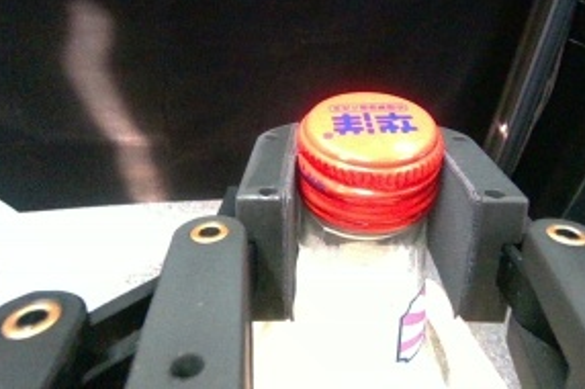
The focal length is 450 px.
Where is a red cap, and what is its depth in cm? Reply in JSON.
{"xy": [369, 140], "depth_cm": 8.7}
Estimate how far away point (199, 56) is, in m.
1.14
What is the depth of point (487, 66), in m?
1.38
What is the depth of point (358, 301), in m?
0.09
